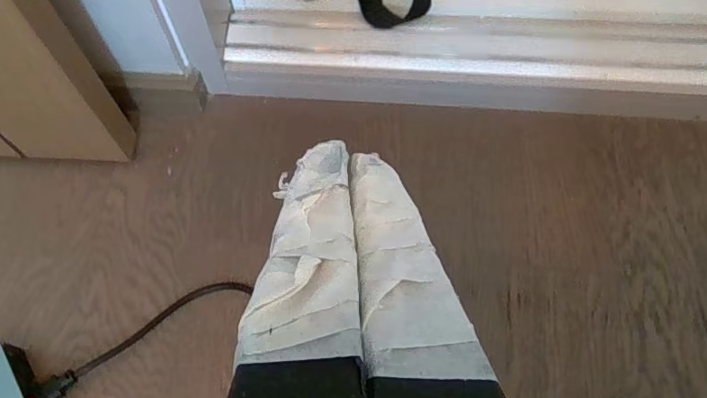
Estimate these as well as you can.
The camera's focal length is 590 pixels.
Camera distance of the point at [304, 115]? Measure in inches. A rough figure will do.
Looks like 33 inches.
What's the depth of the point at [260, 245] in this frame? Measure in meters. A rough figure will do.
Around 0.75 meters.
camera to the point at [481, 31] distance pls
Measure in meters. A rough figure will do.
Estimated at 0.80 meters.
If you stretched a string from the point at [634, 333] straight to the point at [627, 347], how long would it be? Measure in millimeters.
I get 19 millimeters.
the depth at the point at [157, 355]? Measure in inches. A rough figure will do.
Estimated at 27 inches.
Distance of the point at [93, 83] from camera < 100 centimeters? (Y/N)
Y
